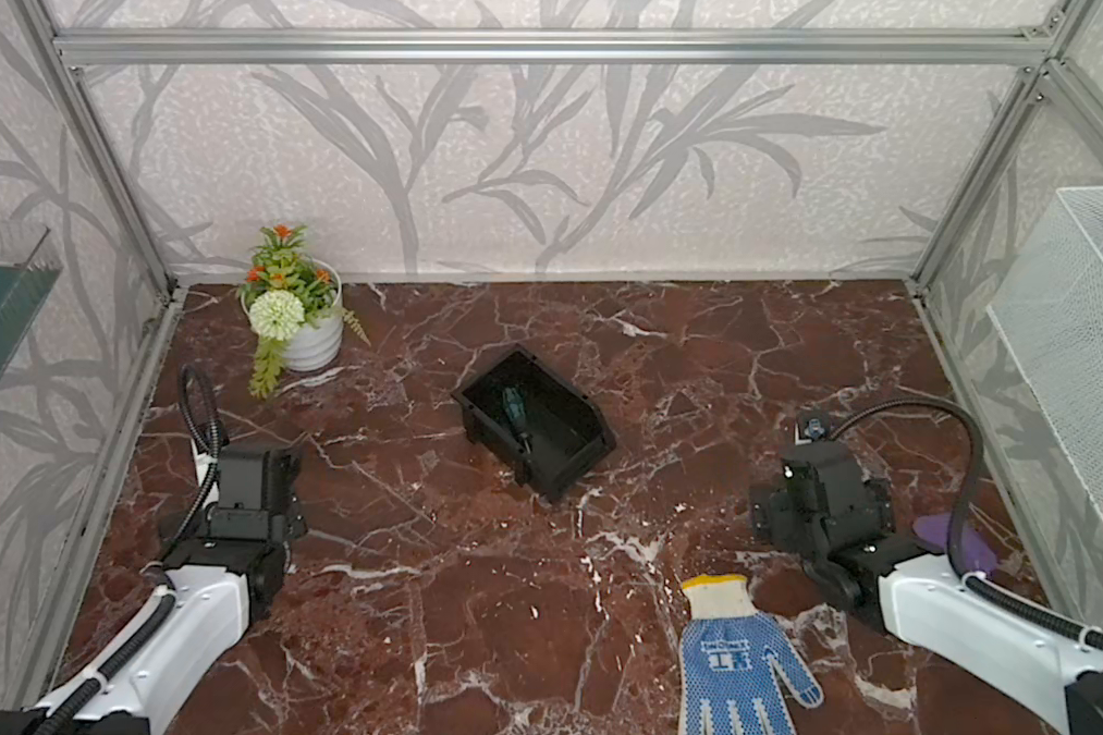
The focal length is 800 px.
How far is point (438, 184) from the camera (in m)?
1.149
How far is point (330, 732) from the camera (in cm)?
82.6
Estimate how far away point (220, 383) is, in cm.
111.7
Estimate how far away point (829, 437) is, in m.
0.795
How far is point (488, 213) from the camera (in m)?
1.187
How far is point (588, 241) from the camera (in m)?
1.229
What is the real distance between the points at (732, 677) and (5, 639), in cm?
80.7
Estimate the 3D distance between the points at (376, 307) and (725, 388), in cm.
52.4
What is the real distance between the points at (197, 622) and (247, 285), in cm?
55.5
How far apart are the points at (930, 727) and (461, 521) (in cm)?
54.9
